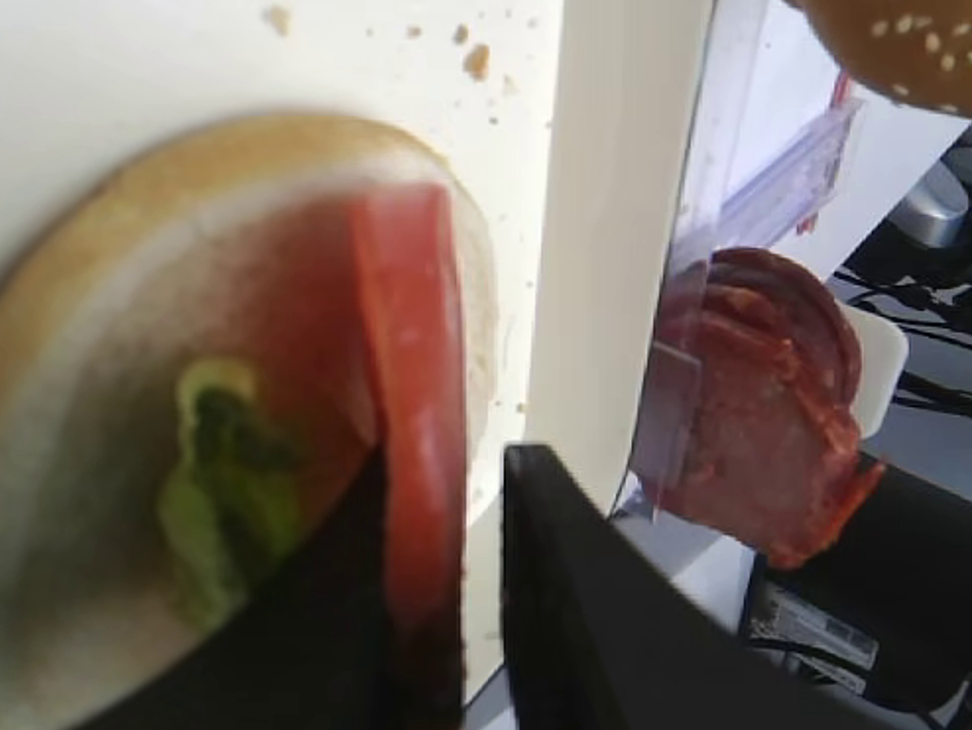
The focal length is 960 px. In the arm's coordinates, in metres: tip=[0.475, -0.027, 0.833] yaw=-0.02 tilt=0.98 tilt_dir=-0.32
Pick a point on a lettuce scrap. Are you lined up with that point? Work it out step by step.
Lettuce scrap: at (231, 494)
Going straight down, the gripper lands at: (241, 393)
Gap right in the image ≈ -0.018 m
Gap up in the image ≈ 0.006 m (measured in the arm's xy plane; from this camera angle, the point appears below the landing spot)
Image right, in the arm's axes = (cos(yaw), sin(yaw)) = (cos(-0.02), sin(-0.02)) = (1.000, -0.020)
Image up, in the arm's axes = (-sin(yaw), cos(yaw)) = (0.020, 1.000)
Move = gap right * image right + gap up * image up = -0.018 * (1.000, -0.020) + 0.006 * (0.020, 1.000) = (-0.018, 0.006) m
New position = tip + move = (0.475, -0.027) + (-0.018, 0.006) = (0.457, -0.021) m
Length of the move = sqrt((-0.018)^2 + 0.006^2) = 0.019 m
Lined up (within 0.02 m)? 0.019 < 0.02, so yes
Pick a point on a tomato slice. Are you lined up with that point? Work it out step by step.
Tomato slice: at (412, 398)
Going straight down, the gripper lands at: (241, 393)
Gap right in the image ≈ -0.012 m (measured in the arm's xy plane; from this camera angle, the point appears right of the landing spot)
Gap up in the image ≈ 0.028 m
Image right, in the arm's axes = (cos(yaw), sin(yaw)) = (cos(-0.02), sin(-0.02)) = (1.000, -0.020)
Image up, in the arm's axes = (-sin(yaw), cos(yaw)) = (0.020, 1.000)
Move = gap right * image right + gap up * image up = -0.012 * (1.000, -0.020) + 0.028 * (0.020, 1.000) = (-0.011, 0.028) m
New position = tip + move = (0.475, -0.027) + (-0.011, 0.028) = (0.464, 0.001) m
Length of the move = sqrt((-0.011)^2 + 0.028^2) = 0.030 m
Lined up (within 0.02 m)? 0.030 >= 0.02, so no
